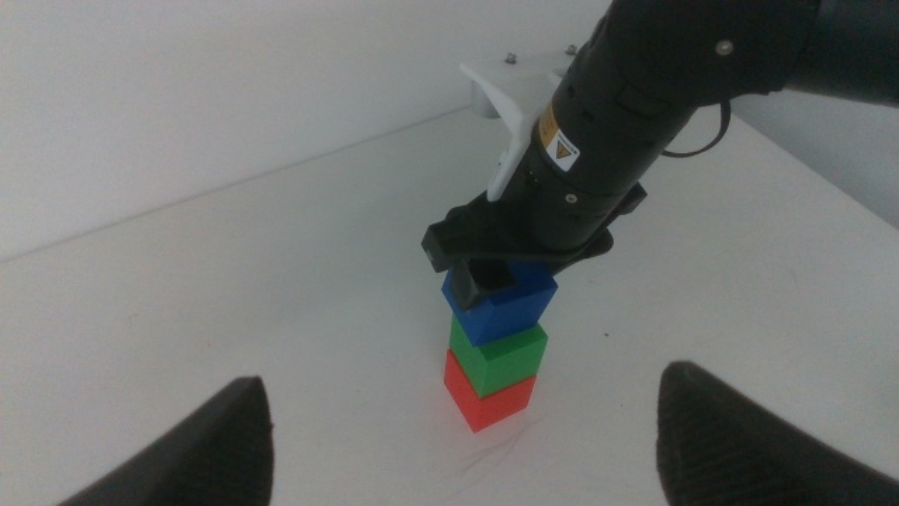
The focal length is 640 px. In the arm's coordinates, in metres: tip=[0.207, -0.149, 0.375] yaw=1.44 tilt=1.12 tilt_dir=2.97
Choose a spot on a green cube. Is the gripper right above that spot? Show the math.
Green cube: at (500, 363)
Going straight down, the gripper lands: below the picture
Offset right in the picture ≈ 0.051 m
Offset up in the picture ≈ 0.182 m
Picture right, in the arm's axes = (cos(yaw), sin(yaw)) = (cos(1.44), sin(1.44)) = (0.130, 0.991)
Picture up, in the arm's axes = (-sin(yaw), cos(yaw)) = (-0.991, 0.130)
Move = offset right · picture right + offset up · picture up = 0.051 · (0.130, 0.991) + 0.182 · (-0.991, 0.130) = (-0.174, 0.074) m
New position = tip + move = (0.207, -0.149) + (-0.174, 0.074) = (0.033, -0.075) m
Length of the move = √((-0.174)² + 0.074²) = 0.189 m
Lined up (within 0.02 m)? 0.189 ≥ 0.02, so no
